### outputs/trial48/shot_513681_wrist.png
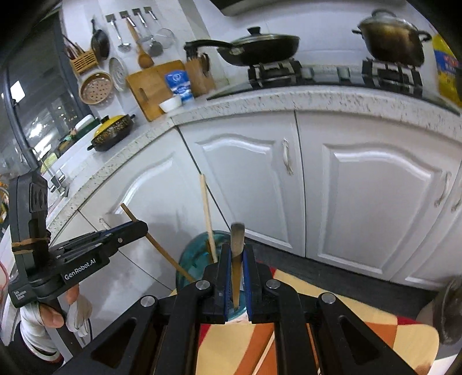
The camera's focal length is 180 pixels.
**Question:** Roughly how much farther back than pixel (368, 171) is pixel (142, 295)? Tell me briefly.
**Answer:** Approximately 313 millimeters.

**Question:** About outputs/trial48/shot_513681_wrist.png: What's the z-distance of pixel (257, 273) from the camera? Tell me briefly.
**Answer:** Roughly 90 millimeters.

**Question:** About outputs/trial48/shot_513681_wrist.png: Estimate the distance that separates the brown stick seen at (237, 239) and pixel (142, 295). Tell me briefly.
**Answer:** Best guess: 758 millimeters.

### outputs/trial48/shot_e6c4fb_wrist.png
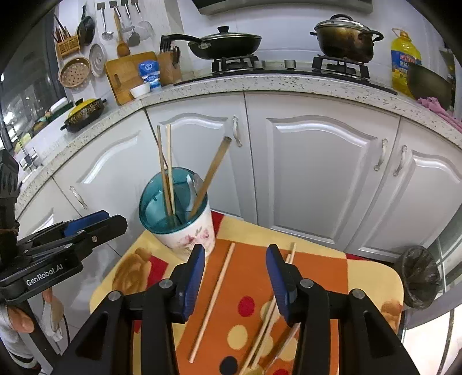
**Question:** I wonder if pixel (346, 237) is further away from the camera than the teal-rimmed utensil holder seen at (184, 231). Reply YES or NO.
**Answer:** YES

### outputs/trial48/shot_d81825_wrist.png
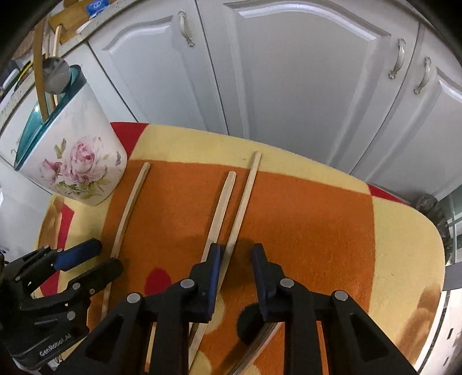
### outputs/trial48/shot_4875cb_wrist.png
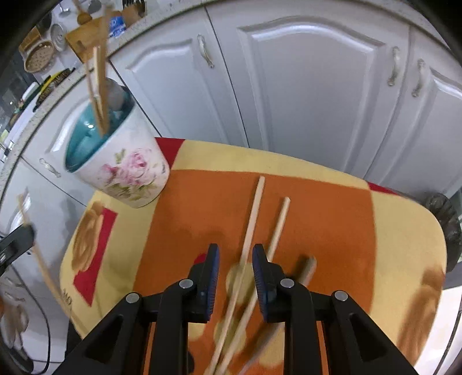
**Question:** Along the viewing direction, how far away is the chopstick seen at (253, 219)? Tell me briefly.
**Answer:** Around 177 millimeters.

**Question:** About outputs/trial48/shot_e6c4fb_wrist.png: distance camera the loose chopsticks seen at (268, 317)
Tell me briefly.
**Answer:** It's about 234 millimeters away.

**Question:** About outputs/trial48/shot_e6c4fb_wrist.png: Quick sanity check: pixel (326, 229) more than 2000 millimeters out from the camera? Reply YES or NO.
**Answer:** NO

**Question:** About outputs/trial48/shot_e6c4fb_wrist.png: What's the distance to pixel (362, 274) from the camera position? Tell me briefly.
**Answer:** That's 244 millimeters.

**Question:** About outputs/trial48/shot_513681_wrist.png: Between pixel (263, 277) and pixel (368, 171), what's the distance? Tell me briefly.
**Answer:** It's about 403 millimeters.

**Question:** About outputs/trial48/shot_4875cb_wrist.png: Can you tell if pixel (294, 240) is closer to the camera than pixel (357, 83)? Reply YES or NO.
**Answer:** YES

